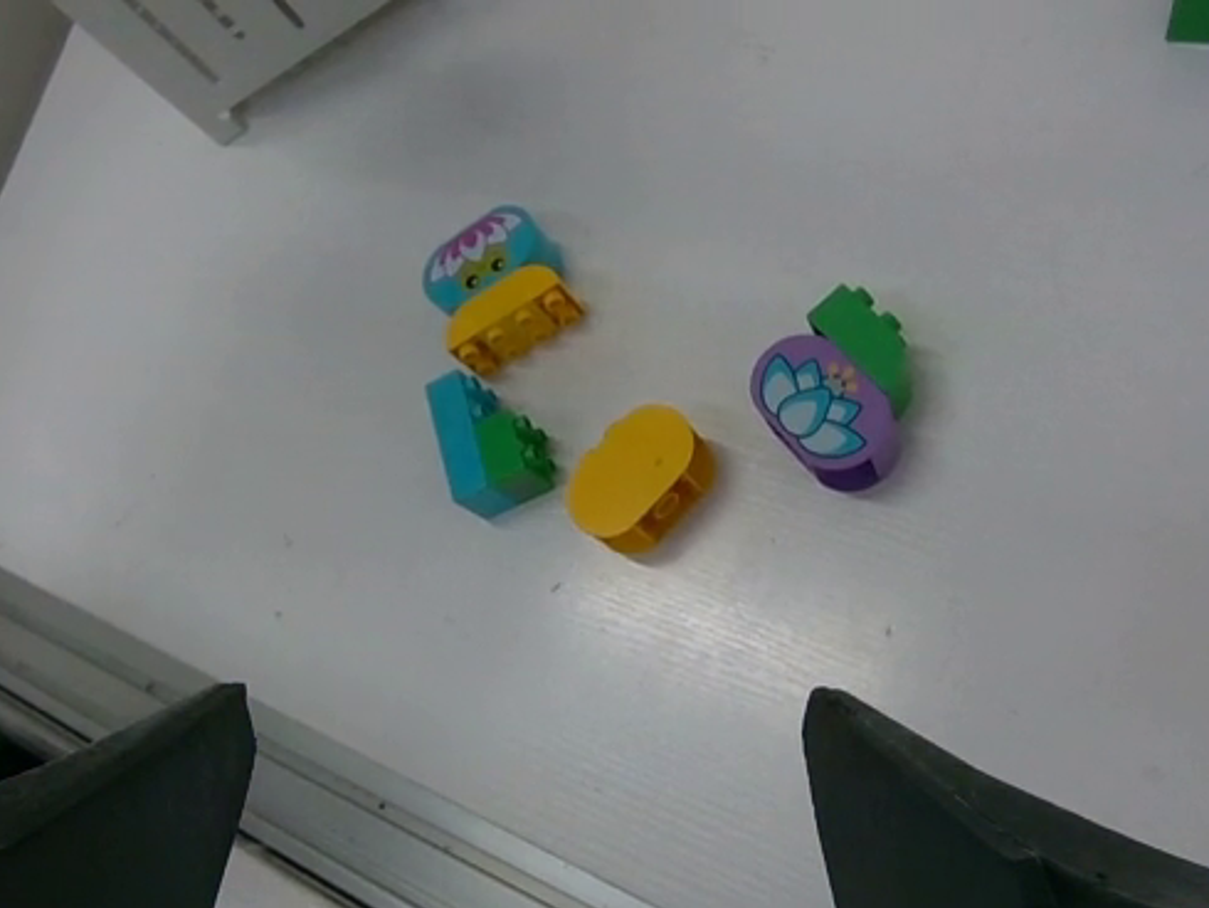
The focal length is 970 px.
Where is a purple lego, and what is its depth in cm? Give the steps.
Location: (817, 400)
Opposite edges: (766, 350), (888, 473)
Apparent size = sqrt((888 - 766)^2 + (473 - 350)^2) = 173 px
Actual size ≈ 6.8 cm
Distance = focal length * actual size / apparent size = 970 * 6.8 / 173 = 38.1 cm
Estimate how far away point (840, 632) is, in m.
0.38
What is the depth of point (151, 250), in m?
0.62
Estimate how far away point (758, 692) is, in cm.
39.3
